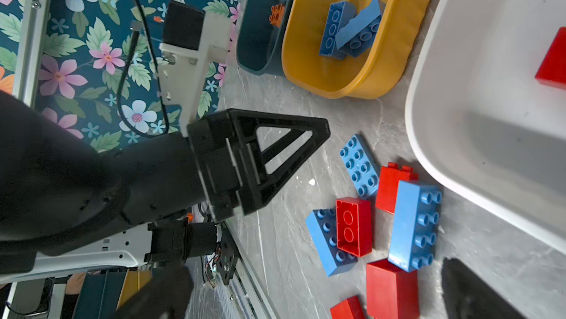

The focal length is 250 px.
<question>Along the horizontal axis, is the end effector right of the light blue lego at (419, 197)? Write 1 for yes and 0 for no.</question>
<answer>0</answer>
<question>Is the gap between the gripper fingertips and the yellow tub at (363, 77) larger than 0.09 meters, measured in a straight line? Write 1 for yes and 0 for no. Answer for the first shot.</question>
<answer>1</answer>
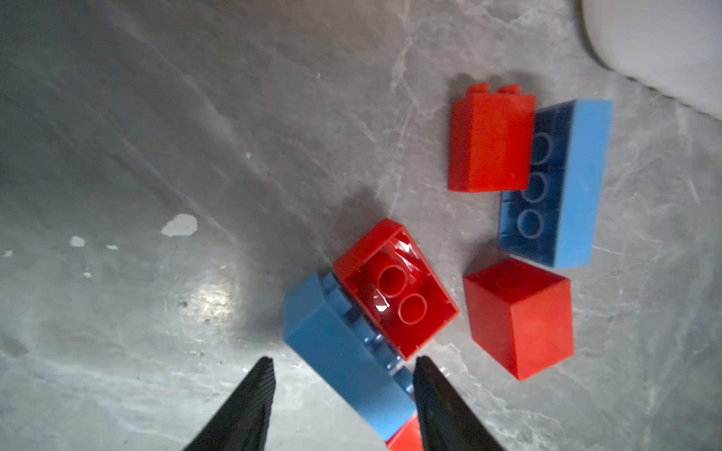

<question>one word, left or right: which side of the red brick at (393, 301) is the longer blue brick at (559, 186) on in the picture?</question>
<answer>Right</answer>
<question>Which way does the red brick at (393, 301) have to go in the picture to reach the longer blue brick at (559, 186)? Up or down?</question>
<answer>Up</answer>
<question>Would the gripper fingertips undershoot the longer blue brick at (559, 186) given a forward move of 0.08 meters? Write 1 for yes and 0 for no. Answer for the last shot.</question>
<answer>0</answer>
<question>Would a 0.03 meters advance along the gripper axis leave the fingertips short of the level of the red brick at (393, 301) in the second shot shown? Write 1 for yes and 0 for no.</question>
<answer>0</answer>
